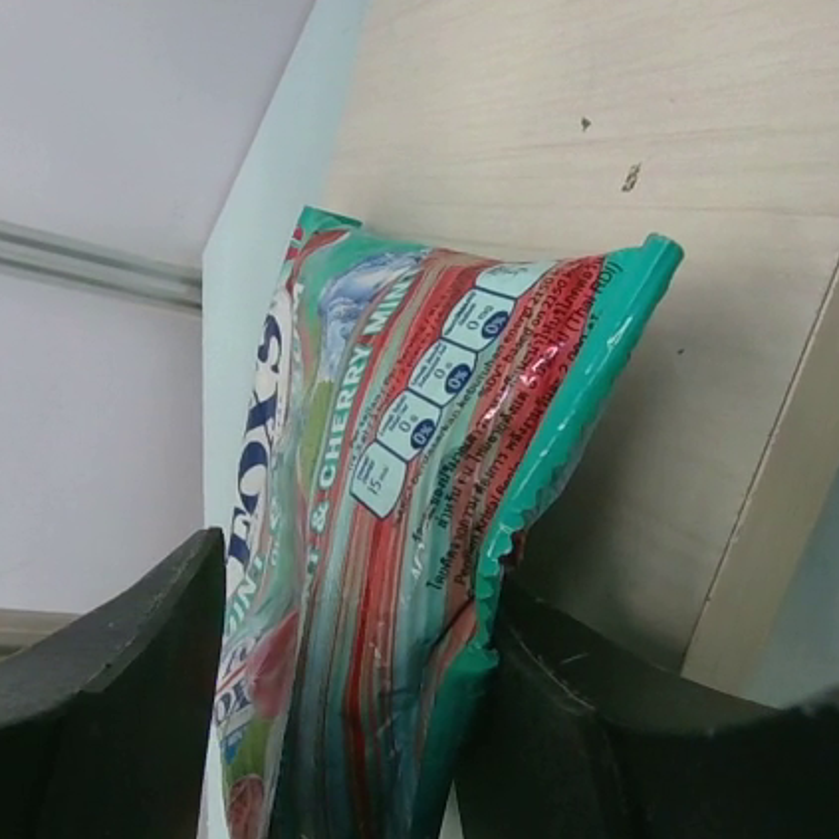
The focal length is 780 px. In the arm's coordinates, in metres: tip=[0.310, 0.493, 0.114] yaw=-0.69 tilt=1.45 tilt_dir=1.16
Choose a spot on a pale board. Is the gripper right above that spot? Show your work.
Pale board: pixel (768, 125)
Spot straight below the gripper: (328, 554)
Gap right in the image ≈ 0.080 m
Gap up in the image ≈ 0.046 m
Image right, in the arm's axes = (cos(yaw), sin(yaw)) = (cos(-0.69), sin(-0.69)) = (0.771, -0.637)
Image up, in the arm's axes = (-sin(yaw), cos(yaw)) = (0.637, 0.771)
Move = gap right · image right + gap up · image up = 0.080 · (0.771, -0.637) + 0.046 · (0.637, 0.771) = (0.091, -0.015) m
Goal = tip + move = (0.310, 0.493) + (0.091, -0.015) = (0.401, 0.478) m
Length of the move = √(0.091² + (-0.015)²) = 0.092 m
Lined up (within 0.02 m)? 0.092 ≥ 0.02, so no
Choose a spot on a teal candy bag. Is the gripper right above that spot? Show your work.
Teal candy bag: pixel (433, 381)
Spot straight below the gripper: (328, 554)
Gap right in the image ≈ 0.048 m
Gap up in the image ≈ 0.012 m
Image right, in the arm's axes = (cos(yaw), sin(yaw)) = (cos(-0.69), sin(-0.69)) = (0.771, -0.637)
Image up, in the arm's axes = (-sin(yaw), cos(yaw)) = (0.637, 0.771)
Move = gap right · image right + gap up · image up = 0.048 · (0.771, -0.637) + 0.012 · (0.637, 0.771) = (0.045, -0.021) m
Goal = tip + move = (0.310, 0.493) + (0.045, -0.021) = (0.355, 0.472) m
Length of the move = √(0.045² + (-0.021)²) = 0.050 m
Lined up (within 0.02 m)? 0.050 ≥ 0.02, so no
